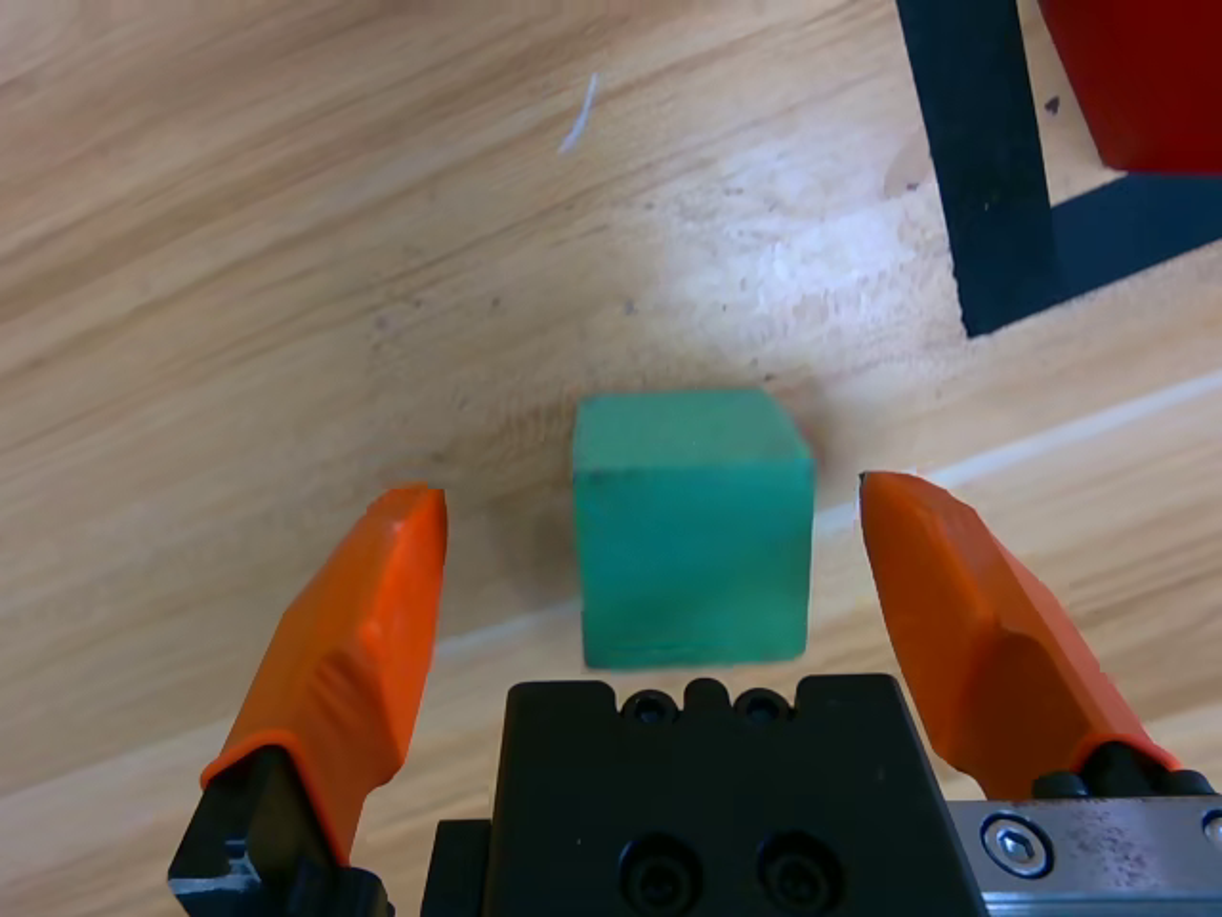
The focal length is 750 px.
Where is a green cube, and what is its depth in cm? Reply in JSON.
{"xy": [688, 526], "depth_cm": 12.5}
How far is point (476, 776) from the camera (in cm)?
19.8
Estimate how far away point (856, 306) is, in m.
0.152
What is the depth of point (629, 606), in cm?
13.1
